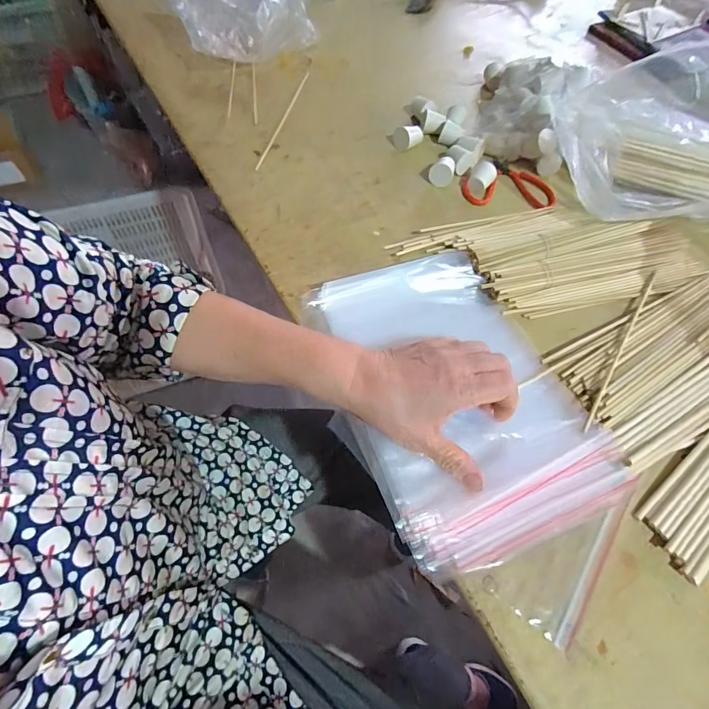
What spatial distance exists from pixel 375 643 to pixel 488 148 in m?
0.97

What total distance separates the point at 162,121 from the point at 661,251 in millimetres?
1511

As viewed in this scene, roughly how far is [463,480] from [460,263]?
0.23 meters

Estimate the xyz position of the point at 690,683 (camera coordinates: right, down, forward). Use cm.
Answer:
(22.1, 21.6, 25.7)

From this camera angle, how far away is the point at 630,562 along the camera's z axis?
0.29 meters

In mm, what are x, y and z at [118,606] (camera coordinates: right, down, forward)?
(-162, 173, 269)

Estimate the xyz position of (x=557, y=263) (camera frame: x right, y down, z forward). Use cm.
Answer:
(21.6, -9.6, 41.7)

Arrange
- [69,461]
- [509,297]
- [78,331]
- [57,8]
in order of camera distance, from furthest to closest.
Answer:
[57,8] > [509,297] > [78,331] > [69,461]

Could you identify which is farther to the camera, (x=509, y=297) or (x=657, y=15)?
(x=657, y=15)

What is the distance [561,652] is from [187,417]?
1.462ft

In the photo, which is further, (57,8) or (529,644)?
(57,8)

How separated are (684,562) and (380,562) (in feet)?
2.47

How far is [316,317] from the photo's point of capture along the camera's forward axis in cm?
38.9

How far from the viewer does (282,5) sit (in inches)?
23.37

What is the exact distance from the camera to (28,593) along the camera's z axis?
20.6 cm

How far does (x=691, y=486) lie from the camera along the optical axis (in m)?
0.32

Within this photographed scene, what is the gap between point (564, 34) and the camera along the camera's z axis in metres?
0.76

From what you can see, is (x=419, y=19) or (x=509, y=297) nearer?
(x=509, y=297)

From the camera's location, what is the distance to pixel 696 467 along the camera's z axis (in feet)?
1.06

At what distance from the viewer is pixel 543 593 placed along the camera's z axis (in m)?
0.28

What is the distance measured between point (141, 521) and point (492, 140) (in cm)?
58.9

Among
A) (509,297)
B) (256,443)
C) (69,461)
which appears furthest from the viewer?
(256,443)

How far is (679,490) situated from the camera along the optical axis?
0.31m
